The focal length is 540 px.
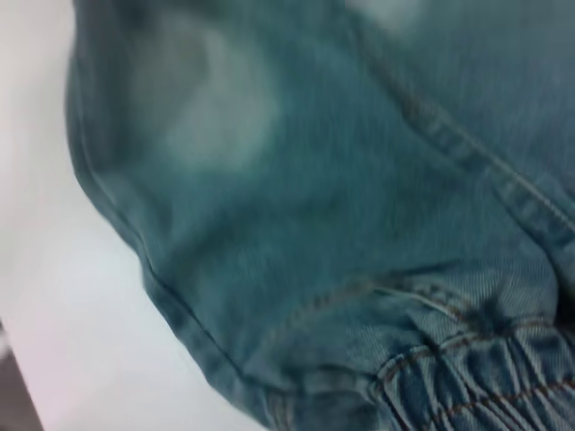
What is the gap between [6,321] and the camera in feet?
1.197

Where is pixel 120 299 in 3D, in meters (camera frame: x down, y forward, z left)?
(0.051, 0.337, 0.106)

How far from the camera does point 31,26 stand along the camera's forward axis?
1.618 feet

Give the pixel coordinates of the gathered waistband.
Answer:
[476, 368]

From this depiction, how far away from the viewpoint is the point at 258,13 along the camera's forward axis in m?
0.375

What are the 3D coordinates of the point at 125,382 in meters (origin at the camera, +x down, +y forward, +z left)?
(0.094, 0.311, 0.095)

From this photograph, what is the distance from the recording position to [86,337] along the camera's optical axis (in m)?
0.334

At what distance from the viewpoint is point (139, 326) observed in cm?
32.4

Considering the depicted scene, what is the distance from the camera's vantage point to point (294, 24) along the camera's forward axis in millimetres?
364

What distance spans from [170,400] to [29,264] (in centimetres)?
15.5

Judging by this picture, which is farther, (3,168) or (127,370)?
(3,168)

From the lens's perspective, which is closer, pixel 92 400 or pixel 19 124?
pixel 92 400

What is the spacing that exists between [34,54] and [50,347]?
0.881 ft

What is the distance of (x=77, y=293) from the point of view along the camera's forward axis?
351 mm

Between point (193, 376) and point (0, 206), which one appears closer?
point (193, 376)

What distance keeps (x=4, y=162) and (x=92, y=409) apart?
0.222 m

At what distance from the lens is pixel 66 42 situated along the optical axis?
1.514 ft

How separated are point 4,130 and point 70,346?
21.0cm
